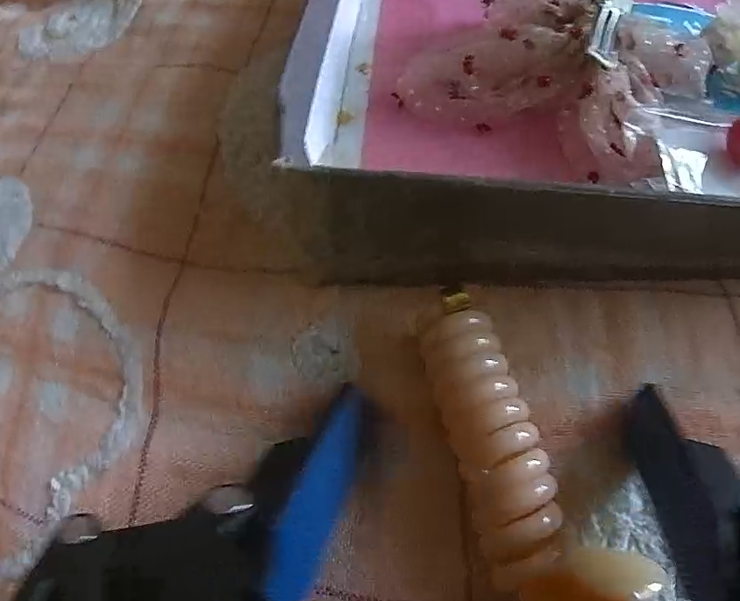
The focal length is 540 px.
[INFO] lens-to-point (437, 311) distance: 0.12m
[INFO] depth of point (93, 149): 0.16m
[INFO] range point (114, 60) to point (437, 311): 0.17m
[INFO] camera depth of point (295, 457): 0.09m
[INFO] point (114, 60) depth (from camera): 0.19m
